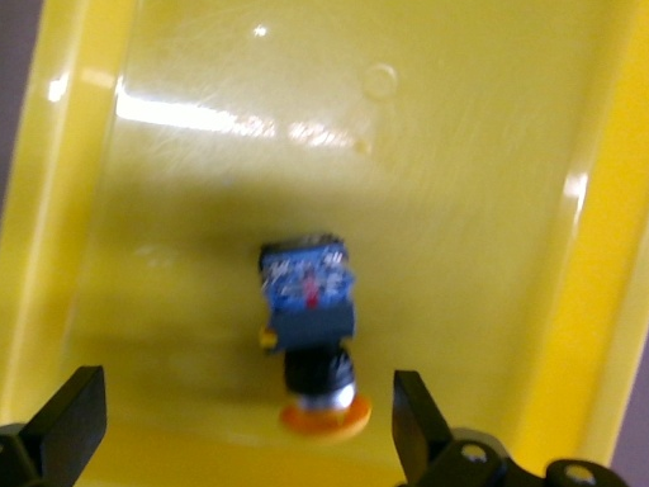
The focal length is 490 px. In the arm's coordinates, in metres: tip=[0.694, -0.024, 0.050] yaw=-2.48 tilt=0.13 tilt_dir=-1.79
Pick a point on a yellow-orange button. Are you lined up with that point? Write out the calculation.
Yellow-orange button: at (309, 321)
Going straight down, the gripper lands at: (248, 333)
Error right in the image ≈ 0.023 m
Error up in the image ≈ 0.012 m
Image right, in the arm's axes = (cos(yaw), sin(yaw)) = (cos(-2.48), sin(-2.48)) = (-0.789, -0.614)
Image up, in the arm's axes = (-sin(yaw), cos(yaw)) = (0.614, -0.789)
Move = error right * image right + error up * image up = 0.023 * (-0.789, -0.614) + 0.012 * (0.614, -0.789) = (-0.011, -0.024) m
Target = tip + move = (0.694, -0.024) + (-0.011, -0.024) = (0.683, -0.048) m
Length of the move = sqrt((-0.011)^2 + (-0.024)^2) = 0.026 m
Lined up (within 0.02 m)? 0.026 >= 0.02, so no
